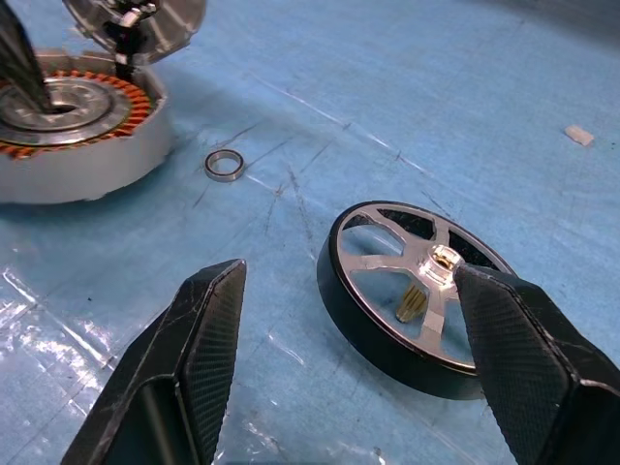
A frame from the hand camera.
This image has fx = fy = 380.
distance from camera to the spot at (17, 290) ... 5.9 inches
the spot at (302, 301) depth value ... 6.2 inches
the spot at (423, 335) z-depth ... 4.7 inches
the spot at (309, 329) observed depth ... 6.0 inches
